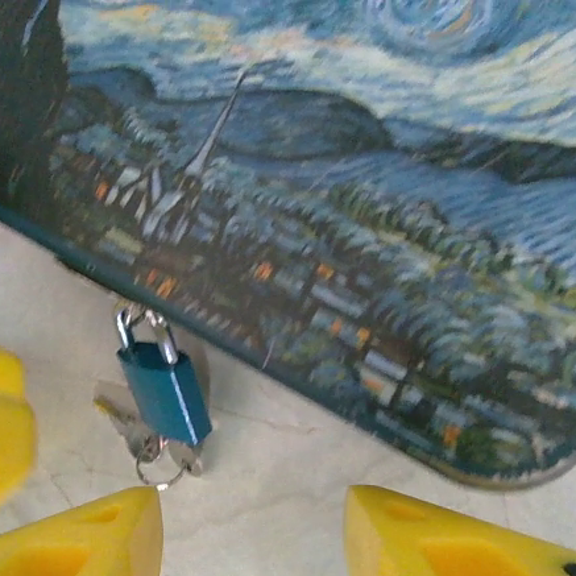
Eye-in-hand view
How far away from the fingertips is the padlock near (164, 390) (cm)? 5.1 centimeters
